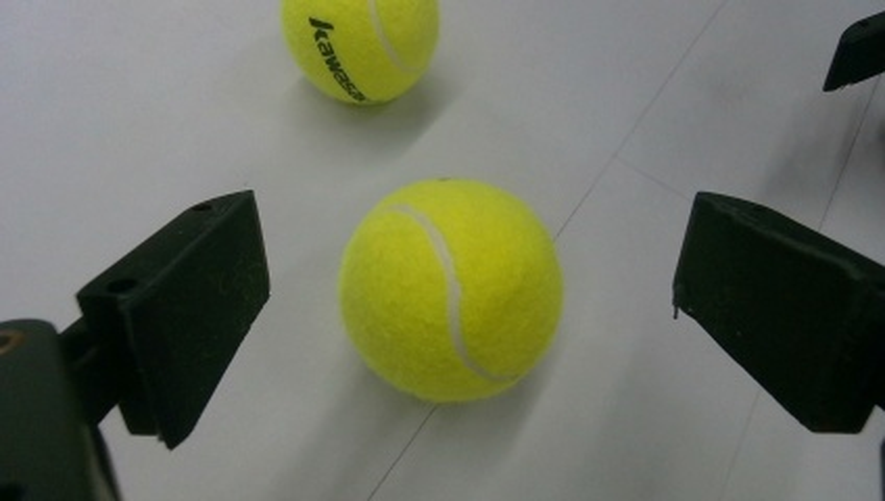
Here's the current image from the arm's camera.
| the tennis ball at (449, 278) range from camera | 11 centimetres |
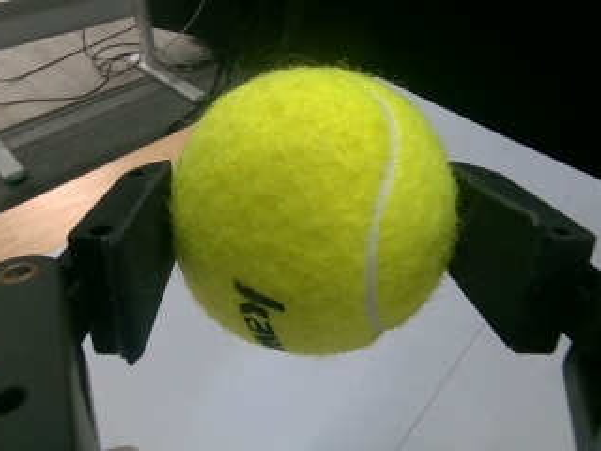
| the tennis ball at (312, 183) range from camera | 8 centimetres |
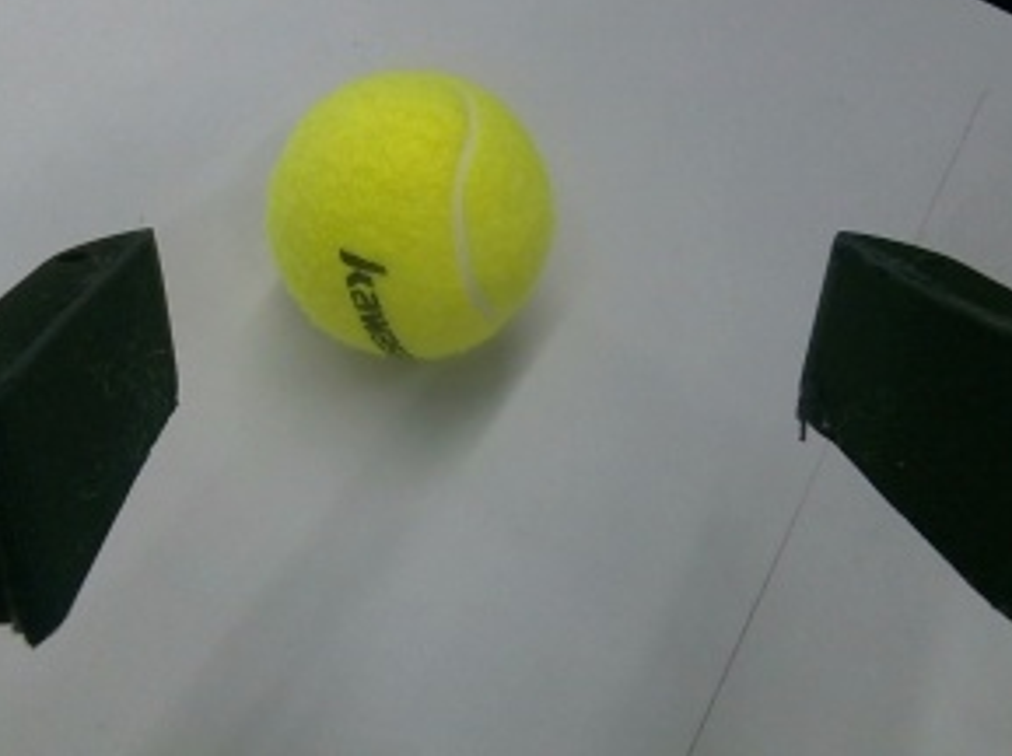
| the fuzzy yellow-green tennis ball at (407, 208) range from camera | 15 centimetres |
